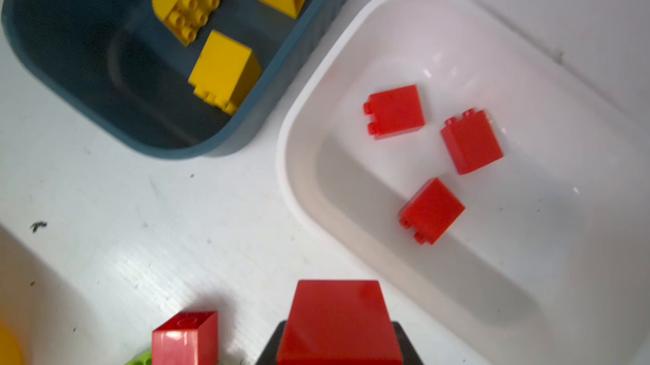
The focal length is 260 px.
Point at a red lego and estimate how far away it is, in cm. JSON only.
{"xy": [340, 354], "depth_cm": 6.8}
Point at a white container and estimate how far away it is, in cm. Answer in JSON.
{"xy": [556, 274], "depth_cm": 21.3}
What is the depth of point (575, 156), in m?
0.198
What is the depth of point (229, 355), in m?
0.213
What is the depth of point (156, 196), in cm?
21.9
